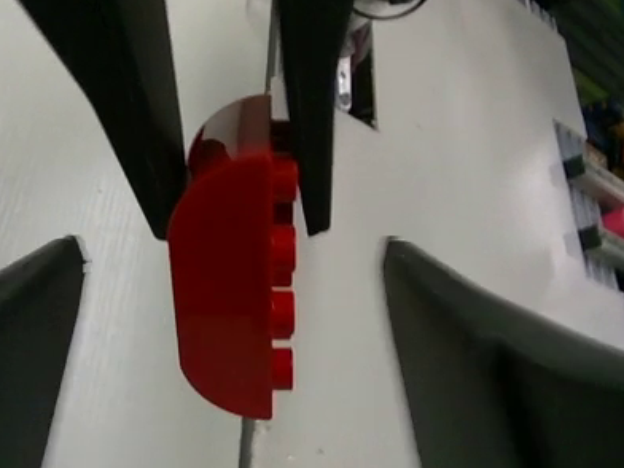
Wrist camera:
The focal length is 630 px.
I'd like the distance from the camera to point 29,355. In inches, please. 4.5
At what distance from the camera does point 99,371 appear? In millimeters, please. 357
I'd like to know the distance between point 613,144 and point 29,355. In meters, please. 3.193
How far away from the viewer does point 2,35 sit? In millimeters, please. 373
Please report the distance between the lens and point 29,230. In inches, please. 13.8
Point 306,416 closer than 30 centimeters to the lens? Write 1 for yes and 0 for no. 0
